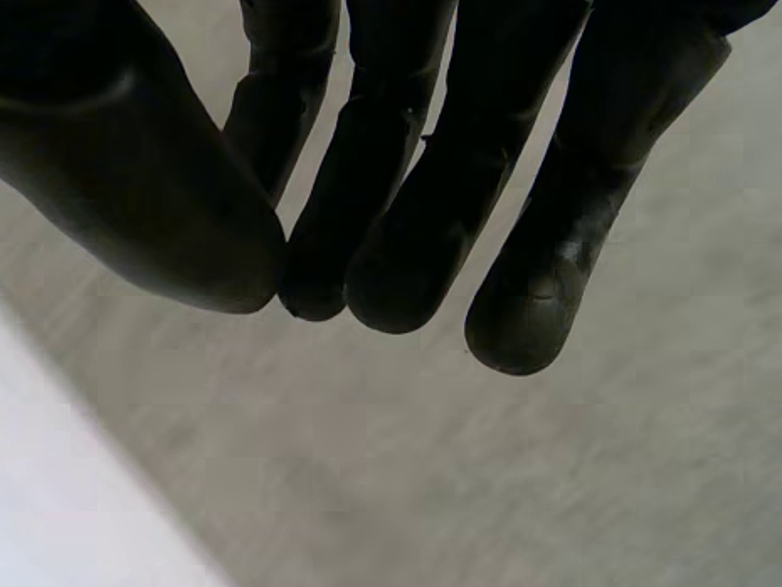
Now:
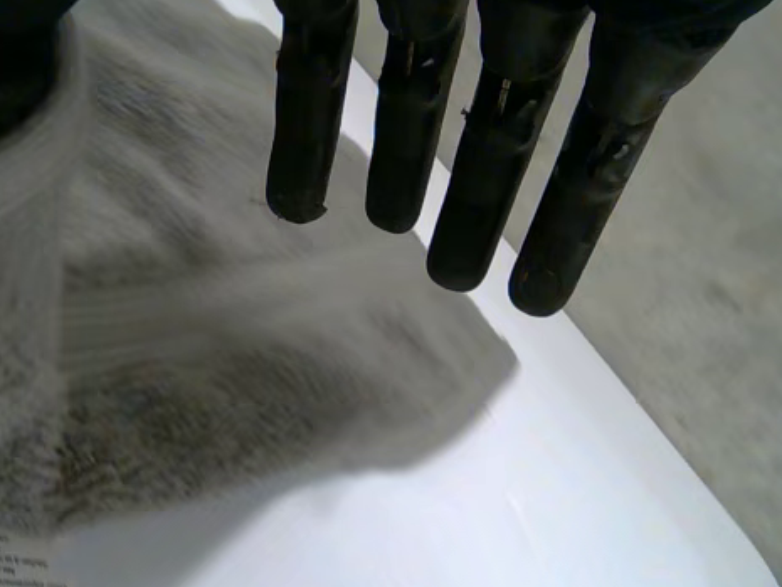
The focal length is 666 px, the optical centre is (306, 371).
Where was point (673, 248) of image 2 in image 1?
[285, 522]
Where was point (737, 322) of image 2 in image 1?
[334, 578]
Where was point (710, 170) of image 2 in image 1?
[300, 466]
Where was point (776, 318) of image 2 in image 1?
[358, 575]
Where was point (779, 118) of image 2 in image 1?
[336, 433]
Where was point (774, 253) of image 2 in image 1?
[349, 527]
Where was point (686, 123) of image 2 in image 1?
[281, 433]
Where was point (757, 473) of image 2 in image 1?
out of view
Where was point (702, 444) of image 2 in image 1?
out of view
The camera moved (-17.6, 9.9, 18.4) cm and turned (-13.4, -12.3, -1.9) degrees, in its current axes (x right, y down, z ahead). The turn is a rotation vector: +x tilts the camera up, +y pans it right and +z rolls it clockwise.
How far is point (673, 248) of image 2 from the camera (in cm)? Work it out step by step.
Same point in image 1: (285, 522)
Lens distortion: small
Without the rotation = (285, 522) rotated by (13.4, 12.3, 1.9) degrees = (426, 366)
Disparity in x = 426 − 673 = -247 px
Pixels from centre = 426 − 306 = 120 px
Depth = (focal length × move right − pixels from centre × move ahead) ÷ disparity = (666 × (-17.6) − 120 × 18.4) ÷ (-247) = (-11721.6 − 2208) ÷ (-247) = -13929.6 ÷ (-247) = 56.4 cm
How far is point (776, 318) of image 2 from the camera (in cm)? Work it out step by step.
Same point in image 1: (358, 575)
Lens distortion: small
Without the rotation = (358, 575) rotated by (13.4, 12.3, 1.9) degrees = (497, 421)
Disparity in x = 497 − 776 = -279 px
Pixels from centre = 497 − 306 = 191 px
Depth = (focal length × move right − pixels from centre × move ahead) ÷ disparity = (666 × (-17.6) − 191 × 18.4) ÷ (-279) = (-11721.6 − 3514.4) ÷ (-279) = -15236 ÷ (-279) = 54.6 cm
